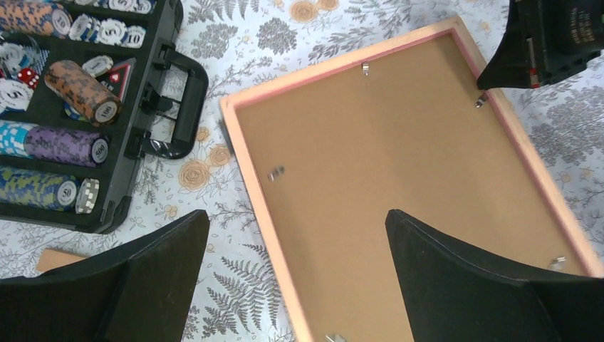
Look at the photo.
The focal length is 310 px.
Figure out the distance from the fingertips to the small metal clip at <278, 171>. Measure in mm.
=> 232 mm.
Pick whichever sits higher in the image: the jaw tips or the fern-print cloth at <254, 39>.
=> The fern-print cloth at <254, 39>.
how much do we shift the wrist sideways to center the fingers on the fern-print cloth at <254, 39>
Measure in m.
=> Left 0.069 m.
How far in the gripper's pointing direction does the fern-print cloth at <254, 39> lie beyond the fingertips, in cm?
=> 35.1 cm.
